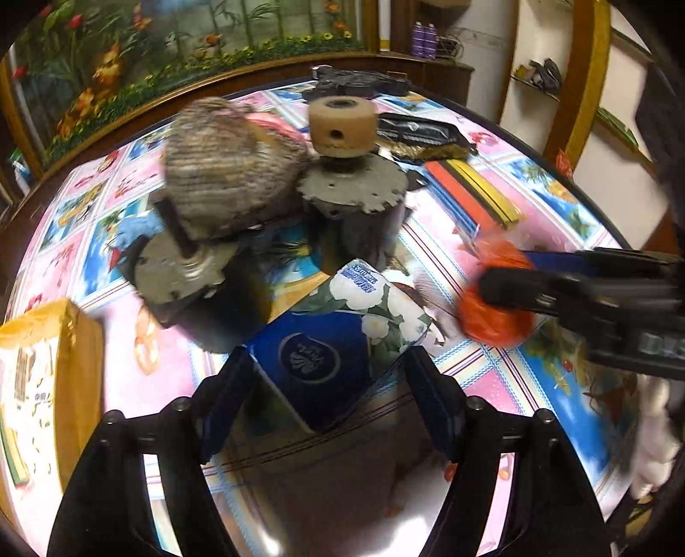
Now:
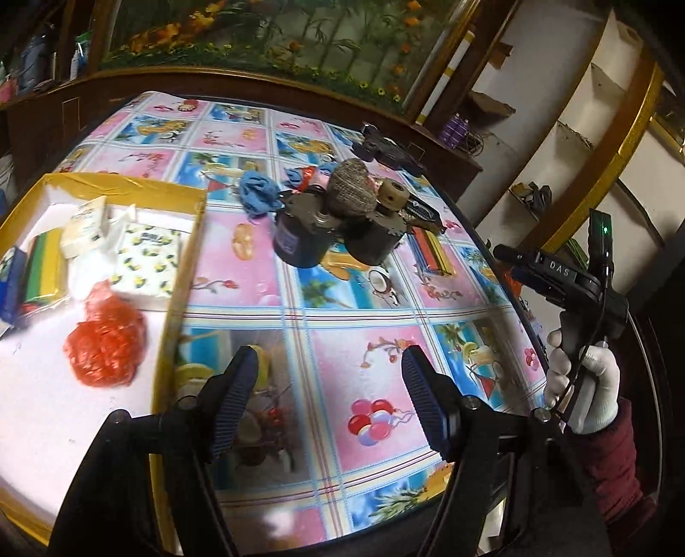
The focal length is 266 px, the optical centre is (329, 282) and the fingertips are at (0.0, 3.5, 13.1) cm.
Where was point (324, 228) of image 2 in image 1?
[193, 294]
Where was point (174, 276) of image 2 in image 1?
[54, 439]
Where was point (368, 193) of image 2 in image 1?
[238, 159]
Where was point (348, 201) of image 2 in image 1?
[199, 207]
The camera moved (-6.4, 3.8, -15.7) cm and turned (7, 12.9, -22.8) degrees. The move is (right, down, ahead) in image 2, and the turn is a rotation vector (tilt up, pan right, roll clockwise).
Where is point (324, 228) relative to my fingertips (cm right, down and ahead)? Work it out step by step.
Same point in image 1: (193, 294)
Lens distortion: small
Corrected for the turn = (193, 294) rotated by (-7, -12.9, 22.8) degrees = (108, 255)
Parallax in x = 108 - 324 = -216 px
Pixels from centre = 108 - 329 = -221 px
Depth = (focal length * move right - pixels from centre * move ahead) / parallax = (266 * (-6.4) - (-221) * (-15.7)) / (-216) = (-1702.4 - 3469.7) / (-216) = -5172.1 / (-216) = 23.9 cm
Right of the camera = (x - centre x) * depth / focal length = (324 - 329) * 23.9 / 266 = -0.4 cm
Down from the camera = (y - centre y) * depth / focal length = (228 - 282) * 23.9 / 266 = -4.9 cm
From the fingertips = (right, down, depth) - fingertips = (-0.4, -4.9, 23.9) - (0.0, 3.5, 13.1) = (-0.4, -8.4, 10.8) cm
Is that point where the fingertips would close? no
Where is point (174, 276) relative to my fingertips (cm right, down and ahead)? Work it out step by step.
Same point in image 1: (54, 439)
Lens distortion: too large to triangulate
Estimated depth ≈ 18.0 cm
Right of the camera ≈ -11.9 cm
Down from the camera ≈ -0.5 cm
From the fingertips = (right, down, depth) - fingertips = (-11.9, -0.5, 18.0) - (0.0, 3.5, 13.1) = (-11.9, -4.0, 4.9) cm
Is that point where the fingertips would close? no
